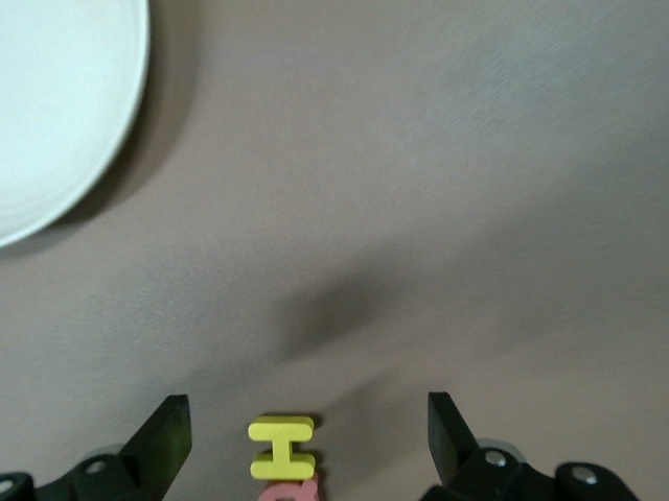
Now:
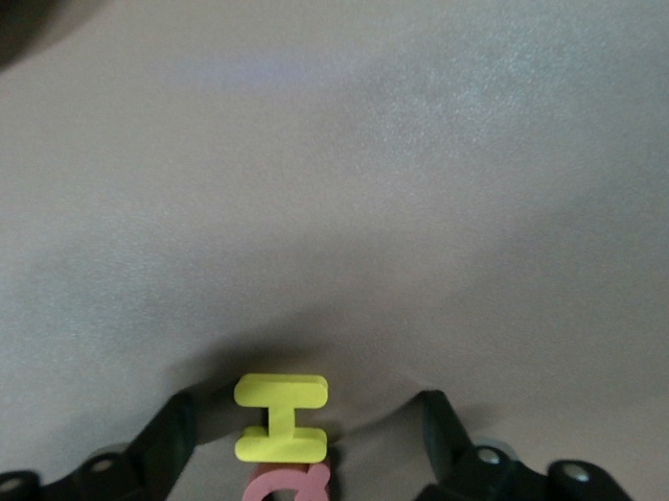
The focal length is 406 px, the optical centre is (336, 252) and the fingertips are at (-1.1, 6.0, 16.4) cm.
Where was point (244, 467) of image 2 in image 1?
[257, 481]
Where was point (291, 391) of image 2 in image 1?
[287, 429]
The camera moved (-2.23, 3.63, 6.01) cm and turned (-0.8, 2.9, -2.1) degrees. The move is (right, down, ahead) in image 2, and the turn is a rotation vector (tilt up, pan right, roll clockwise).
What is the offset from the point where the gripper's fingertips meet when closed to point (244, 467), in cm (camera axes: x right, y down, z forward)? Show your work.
Same point in image 1: (257, 481)
Lens distortion: small
Corrected for the turn = (257, 481) rotated by (0.8, -2.9, 2.1) degrees = (228, 473)
Shift in x = 228 − 244 = -16 px
Pixels from centre = 228 − 336 = -108 px
Depth = (focal length × move right − pixels from centre × move ahead) ÷ shift = (406 × (-2.23) − (-108) × 6.01) ÷ (-16) = (-905.38 − (-649.08)) ÷ (-16) = -256.3 ÷ (-16) = 16.0 cm
Right of the camera = (x − centre x) × depth ÷ focal length = (244 − 336) × 16.0 ÷ 406 = -3.6 cm
Down from the camera = (y − centre y) × depth ÷ focal length = (467 − 252) × 16.0 ÷ 406 = 8.5 cm
Offset = (right, down, depth) − fingertips = (-3.6, 8.5, 16.0) − (-1.1, 6.0, 16.4) = (-2.5, 2.5, -0.4) cm
Between the fingers? no
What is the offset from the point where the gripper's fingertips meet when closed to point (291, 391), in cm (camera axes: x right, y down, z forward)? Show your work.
Same point in image 1: (287, 429)
Lens distortion: small
Corrected for the turn = (287, 429) rotated by (0.8, -2.9, 2.1) degrees = (260, 421)
Shift in x = 260 − 291 = -31 px
Pixels from centre = 260 − 336 = -76 px
Depth = (focal length × move right − pixels from centre × move ahead) ÷ shift = (406 × (-2.23) − (-76) × 6.01) ÷ (-31) = (-905.38 − (-456.76)) ÷ (-31) = -448.62 ÷ (-31) = 14.5 cm
Right of the camera = (x − centre x) × depth ÷ focal length = (291 − 336) × 14.5 ÷ 406 = -1.6 cm
Down from the camera = (y − centre y) × depth ÷ focal length = (391 − 252) × 14.5 ÷ 406 = 5.0 cm
Offset = (right, down, depth) − fingertips = (-1.6, 5.0, 14.5) − (-1.1, 6.0, 16.4) = (-0.5, -1.0, -1.9) cm
Between the fingers? maybe
